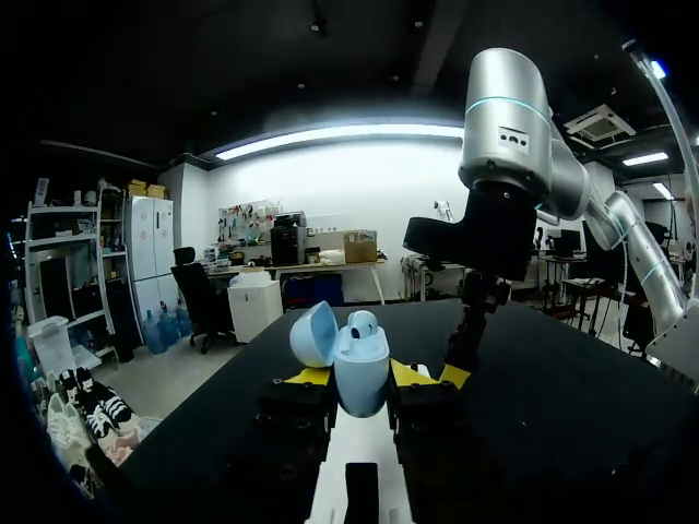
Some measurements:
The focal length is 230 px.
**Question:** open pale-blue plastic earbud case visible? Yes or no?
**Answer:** Yes.

